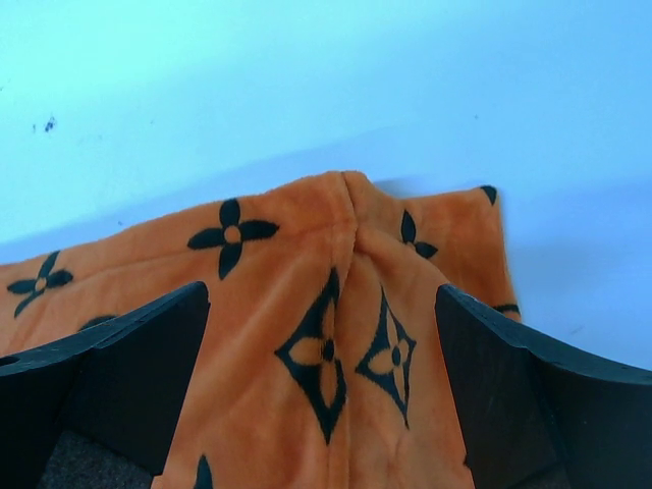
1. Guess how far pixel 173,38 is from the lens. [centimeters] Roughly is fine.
~34 cm
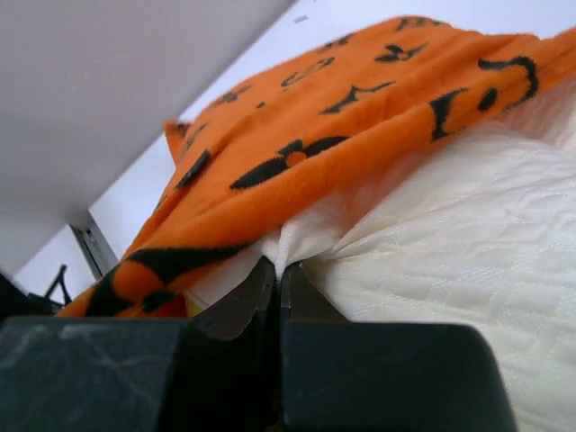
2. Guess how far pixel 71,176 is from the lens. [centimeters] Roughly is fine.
~64 cm
